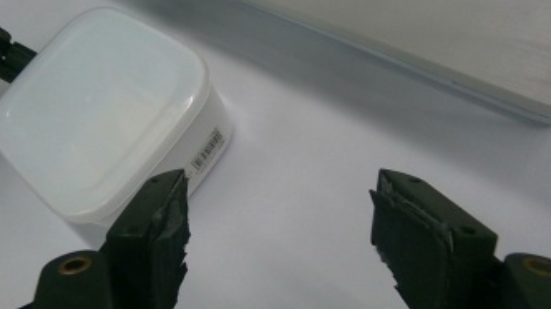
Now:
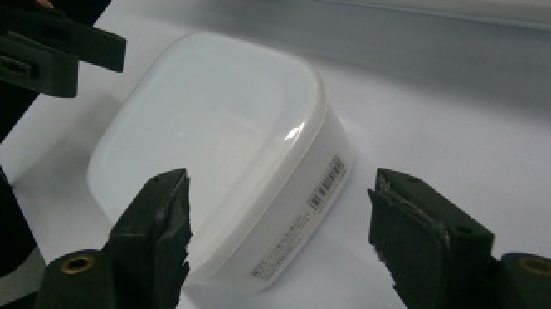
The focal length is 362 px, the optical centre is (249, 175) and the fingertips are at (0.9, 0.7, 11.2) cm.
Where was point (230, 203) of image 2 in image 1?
[126, 160]
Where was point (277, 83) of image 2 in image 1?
[173, 66]
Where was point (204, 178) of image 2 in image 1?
[106, 139]
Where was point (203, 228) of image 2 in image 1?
[101, 181]
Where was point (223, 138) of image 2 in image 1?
[124, 106]
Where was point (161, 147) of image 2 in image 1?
[69, 109]
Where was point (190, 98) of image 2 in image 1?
[97, 68]
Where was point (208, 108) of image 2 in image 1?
[113, 79]
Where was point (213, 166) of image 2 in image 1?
[114, 130]
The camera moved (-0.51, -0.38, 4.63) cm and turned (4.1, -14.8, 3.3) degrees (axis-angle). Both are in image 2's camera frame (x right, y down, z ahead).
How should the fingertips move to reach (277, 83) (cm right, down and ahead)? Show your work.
Same point in image 1: (173, 66)
Lens distortion: small
Without the rotation = (173, 66) rotated by (-4.1, 14.8, -3.3) degrees = (263, 98)
Shift in y = 98 - 83 = 15 px
Pixels from centre = 98 - 175 = -77 px
Depth = (focal length * move down - pixels from centre * move ahead) / shift = (362 * (-0.38) - (-77) * 4.63) / 15 = (-137.56 - (-356.51)) / 15 = 218.95 / 15 = 14.6 cm
Right of the camera = (x - centre x) * depth / focal length = (277 - 249) * 14.6 / 362 = 1.1 cm
Down from the camera = (y - centre y) * depth / focal length = (83 - 175) * 14.6 / 362 = -3.7 cm
From the fingertips = (right, down, depth) - fingertips = (1.1, -3.7, 14.6) - (0.9, 0.7, 11.2) = (0.2, -4.4, 3.4) cm
Between the fingers? no
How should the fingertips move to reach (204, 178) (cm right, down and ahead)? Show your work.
Same point in image 1: (106, 139)
Lens distortion: small
Without the rotation = (106, 139) rotated by (-4.1, 14.8, -3.3) degrees = (205, 172)
Shift in y = 172 - 178 = -6 px, too small to triangulate
Depth by eye ~ 15.6 cm
Right of the camera = (x - centre x) * depth / focal length = (204 - 249) * 15.6 / 362 = -1.9 cm
Down from the camera = (y - centre y) * depth / focal length = (178 - 175) * 15.6 / 362 = 0.1 cm
From the fingertips = (right, down, depth) - fingertips = (-1.9, 0.1, 15.6) - (0.9, 0.7, 11.2) = (-2.8, -0.6, 4.4) cm
Between the fingers? no
